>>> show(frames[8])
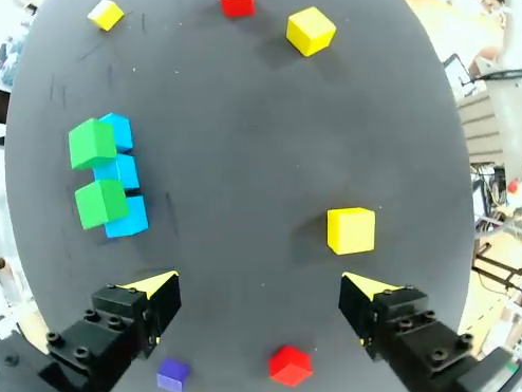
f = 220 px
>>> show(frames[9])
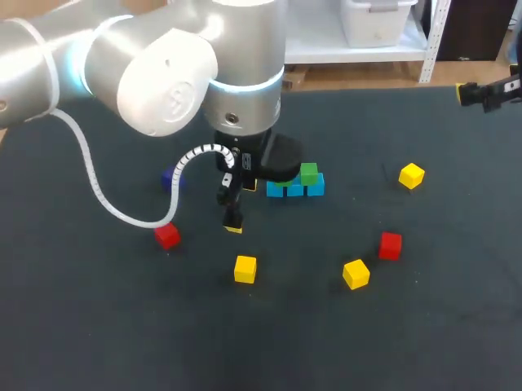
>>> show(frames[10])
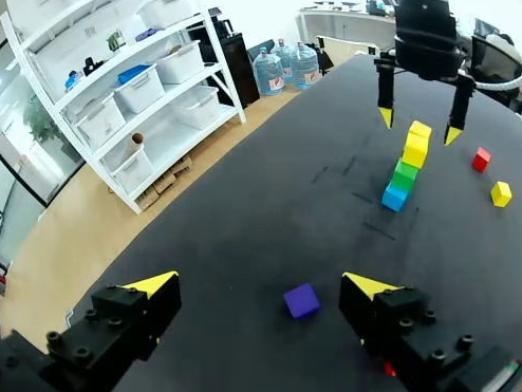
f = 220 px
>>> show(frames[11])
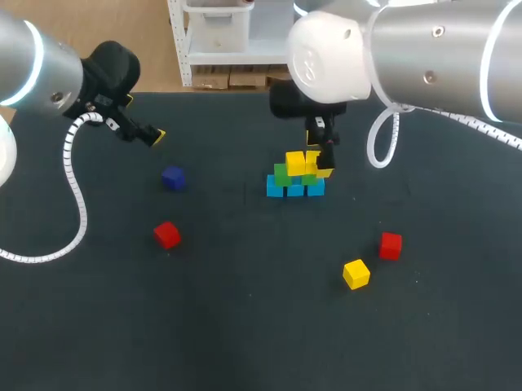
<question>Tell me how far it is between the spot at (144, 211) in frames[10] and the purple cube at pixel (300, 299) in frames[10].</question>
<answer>60.7in</answer>
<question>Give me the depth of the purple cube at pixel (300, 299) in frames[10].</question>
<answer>8.4in</answer>
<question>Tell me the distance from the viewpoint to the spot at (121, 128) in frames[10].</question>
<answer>44.4in</answer>
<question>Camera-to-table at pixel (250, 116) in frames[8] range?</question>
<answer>7.0in</answer>
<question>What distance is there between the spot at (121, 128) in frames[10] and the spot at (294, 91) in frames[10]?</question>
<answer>62.6in</answer>
